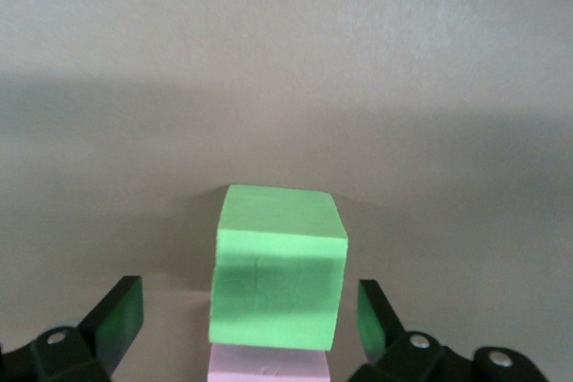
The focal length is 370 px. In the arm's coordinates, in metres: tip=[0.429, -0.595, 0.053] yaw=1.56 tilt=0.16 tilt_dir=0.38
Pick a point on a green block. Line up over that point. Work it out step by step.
Green block: pixel (279, 270)
Spot straight below the gripper: (250, 297)
Offset right in the image ≈ 0.013 m
Offset up in the image ≈ 0.018 m
Image right, in the arm's axes = (cos(yaw), sin(yaw)) = (cos(1.56), sin(1.56)) = (0.011, 1.000)
Image up, in the arm's axes = (-sin(yaw), cos(yaw)) = (-1.000, 0.011)
Move = offset right · image right + offset up · image up = 0.013 · (0.011, 1.000) + 0.018 · (-1.000, 0.011) = (-0.018, 0.013) m
New position = tip + move = (0.429, -0.595) + (-0.018, 0.013) = (0.411, -0.582) m
Distance to move = √((-0.018)² + 0.013²) = 0.022 m
Lined up before the move (within 0.02 m)? 0.022 ≥ 0.02, so no
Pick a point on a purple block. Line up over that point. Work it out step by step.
Purple block: pixel (267, 367)
Spot straight below the gripper: (250, 297)
Offset right in the image ≈ 0.006 m
Offset up in the image ≈ -0.032 m
Image right, in the arm's axes = (cos(yaw), sin(yaw)) = (cos(1.56), sin(1.56)) = (0.011, 1.000)
Image up, in the arm's axes = (-sin(yaw), cos(yaw)) = (-1.000, 0.011)
Move = offset right · image right + offset up · image up = 0.006 · (0.011, 1.000) + (-0.032) · (-1.000, 0.011) = (0.032, 0.006) m
New position = tip + move = (0.429, -0.595) + (0.032, 0.006) = (0.461, -0.589) m
Distance to move = √(0.032² + 0.006²) = 0.033 m
Lined up before the move (within 0.02 m)? 0.033 ≥ 0.02, so no
